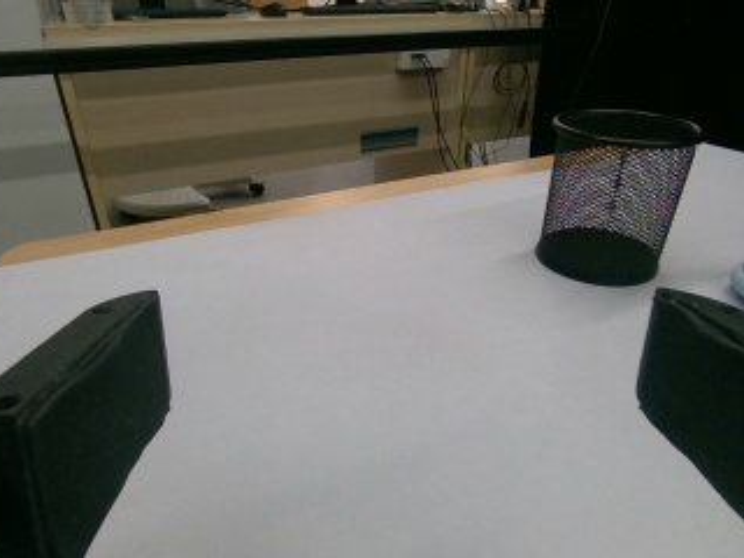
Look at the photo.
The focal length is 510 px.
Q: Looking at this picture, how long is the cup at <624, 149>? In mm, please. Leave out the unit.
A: 124
